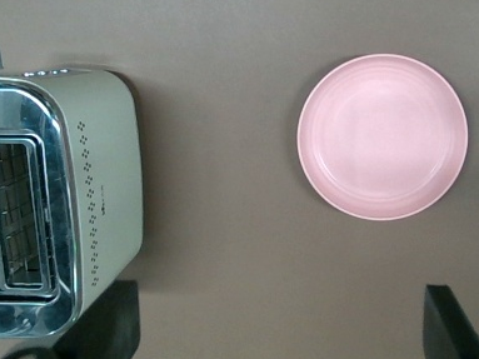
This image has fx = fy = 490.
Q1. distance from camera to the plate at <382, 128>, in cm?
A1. That's 58.7 cm.

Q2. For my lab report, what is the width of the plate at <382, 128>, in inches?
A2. Looks like 7.8 in.

